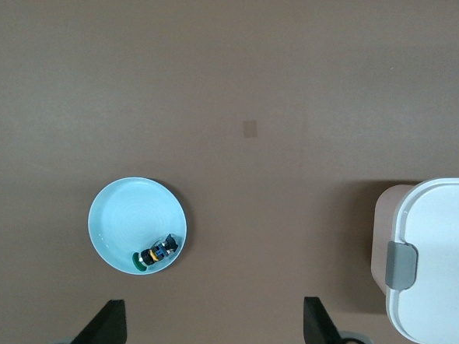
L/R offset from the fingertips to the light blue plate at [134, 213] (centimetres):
18.3 left
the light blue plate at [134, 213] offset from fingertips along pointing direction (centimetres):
40.5
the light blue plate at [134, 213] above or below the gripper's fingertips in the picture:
above
